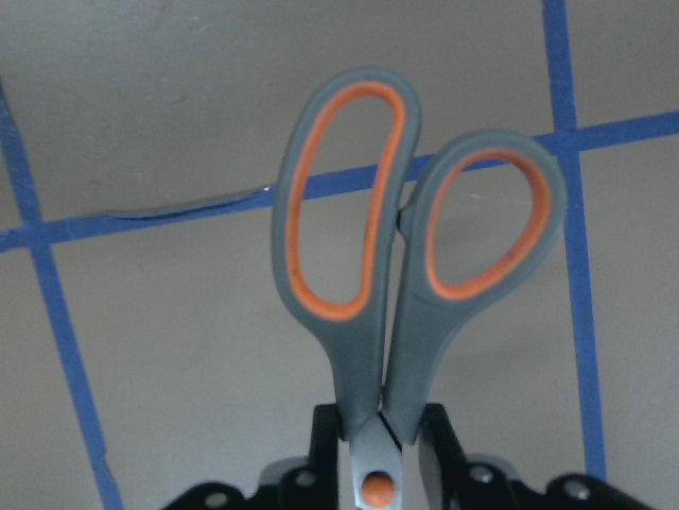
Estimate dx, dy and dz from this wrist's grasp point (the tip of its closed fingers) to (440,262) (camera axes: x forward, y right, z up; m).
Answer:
(0.063, 0.033, 0.054)

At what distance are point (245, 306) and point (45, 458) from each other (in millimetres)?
127

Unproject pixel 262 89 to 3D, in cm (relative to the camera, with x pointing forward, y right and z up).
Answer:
(21.2, -3.4, 7.1)

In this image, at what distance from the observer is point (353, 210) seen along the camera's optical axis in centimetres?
22.1

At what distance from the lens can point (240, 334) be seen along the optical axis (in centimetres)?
23.0

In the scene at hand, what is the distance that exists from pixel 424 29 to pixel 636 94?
0.316 ft

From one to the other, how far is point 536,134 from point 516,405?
126mm

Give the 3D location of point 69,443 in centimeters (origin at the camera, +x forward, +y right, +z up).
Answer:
(23.9, -13.2, -9.2)

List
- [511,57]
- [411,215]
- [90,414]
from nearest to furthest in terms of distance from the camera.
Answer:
[411,215], [511,57], [90,414]

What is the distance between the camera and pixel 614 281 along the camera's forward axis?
0.23 meters

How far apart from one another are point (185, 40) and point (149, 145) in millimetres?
47

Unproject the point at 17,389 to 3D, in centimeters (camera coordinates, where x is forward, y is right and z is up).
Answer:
(23.4, -15.5, -6.4)

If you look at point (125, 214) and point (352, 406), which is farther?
point (125, 214)

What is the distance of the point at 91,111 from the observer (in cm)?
21.3

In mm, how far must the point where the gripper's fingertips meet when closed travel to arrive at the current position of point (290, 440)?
93

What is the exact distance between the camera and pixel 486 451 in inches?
9.44

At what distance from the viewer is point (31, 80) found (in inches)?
8.31

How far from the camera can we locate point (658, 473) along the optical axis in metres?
0.24

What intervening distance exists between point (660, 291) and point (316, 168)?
16.8 cm

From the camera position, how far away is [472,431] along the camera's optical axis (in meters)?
0.24

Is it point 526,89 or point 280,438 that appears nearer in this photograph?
point 526,89

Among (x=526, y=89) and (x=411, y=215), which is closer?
(x=411, y=215)

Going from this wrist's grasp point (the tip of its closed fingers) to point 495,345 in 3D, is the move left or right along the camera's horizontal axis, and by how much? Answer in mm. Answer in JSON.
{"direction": "right", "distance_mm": 60}

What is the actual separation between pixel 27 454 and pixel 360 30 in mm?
253

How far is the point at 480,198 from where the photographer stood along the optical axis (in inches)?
8.64

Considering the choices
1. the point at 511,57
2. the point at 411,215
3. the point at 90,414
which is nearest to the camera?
the point at 411,215

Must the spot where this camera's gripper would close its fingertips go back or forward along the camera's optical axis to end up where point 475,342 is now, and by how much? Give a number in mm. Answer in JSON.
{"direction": "forward", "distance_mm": 69}
